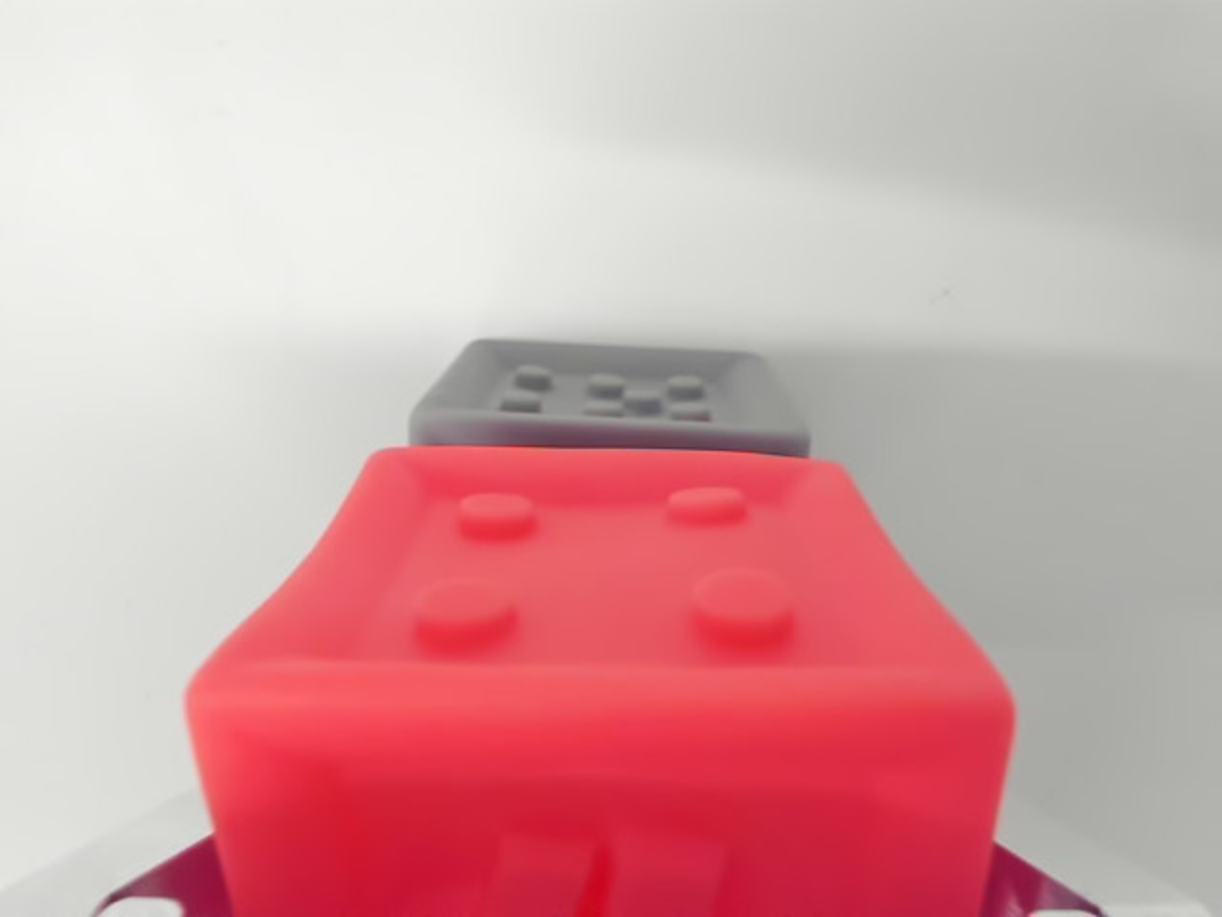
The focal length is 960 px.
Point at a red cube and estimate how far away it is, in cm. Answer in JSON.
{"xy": [558, 682], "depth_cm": 6.7}
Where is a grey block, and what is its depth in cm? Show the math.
Pixel: (510, 392)
Edge pixels: (431, 391), (788, 400)
Size in pixels = sqrt((788 - 431)**2 + (400 - 391)**2) = 357 px
True size ~ 5.1 cm
Depth = focal length * true size / size in pixels = 960 * 5.1 / 357 = 13.7 cm
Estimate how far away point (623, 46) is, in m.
0.160
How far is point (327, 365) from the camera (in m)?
0.176
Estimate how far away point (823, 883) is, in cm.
7.4
